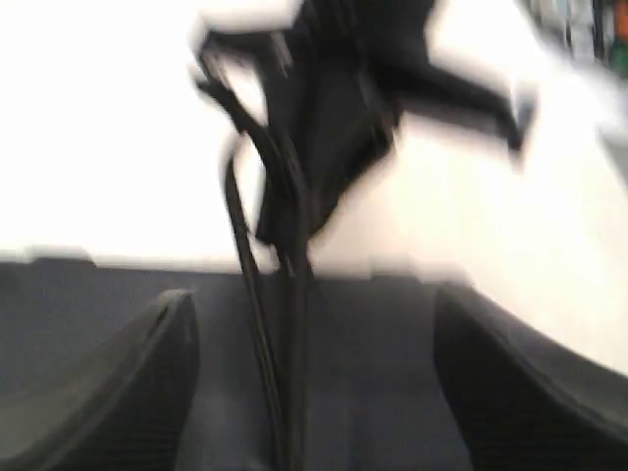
(1) If I'm looking through this camera, how far away is the point at (385, 27)?
Solution: Roughly 7.7 in from the viewpoint.
(2) Which has the larger distance to the camera, the point at (596, 285) or the point at (230, 362)?
Solution: The point at (596, 285), it's more distant.
(3) How far is the point at (14, 375) from where the picture was taken?
Solution: It's roughly 7.5 in from the lens.
(4) Find the distance between the point at (601, 107) and the point at (528, 252).
Solution: Best guess: 11.3 in.
